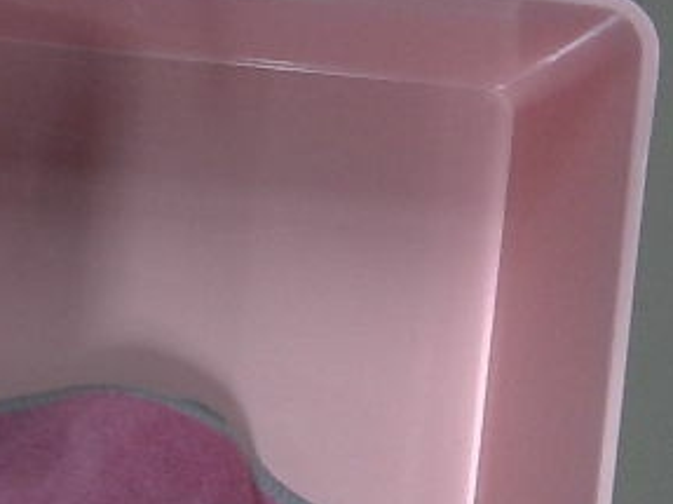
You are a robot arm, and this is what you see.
1. Tell me which of the surface at (97, 437) and the surface at (631, 90) sits nearer to the lens. Answer in a sentence.
The nearer one is the surface at (631, 90).
2. How far does the surface at (423, 392) sit from the surface at (495, 249)? Tell me briefly.
Close to 0.05 m.
3. Which of these two is further from the camera: the surface at (582, 477), the surface at (423, 392)? Answer in a sentence.
My answer is the surface at (423, 392).
4. depth of the surface at (55, 230)
Tell me briefly.
About 0.35 m.
5. How far would I have to move to get from the surface at (582, 477) to the surface at (334, 495) in a straight line? Tell me briefly.
About 0.11 m apart.
